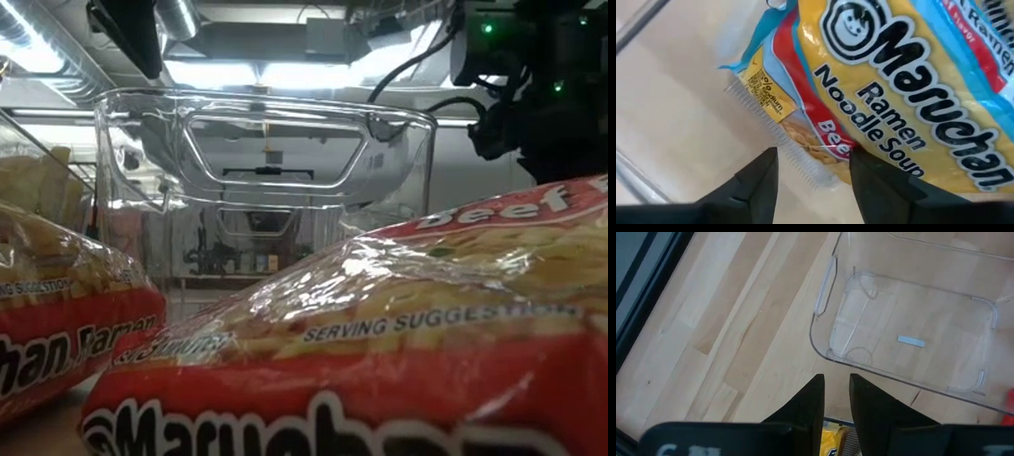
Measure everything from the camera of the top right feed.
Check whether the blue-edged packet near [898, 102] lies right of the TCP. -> yes
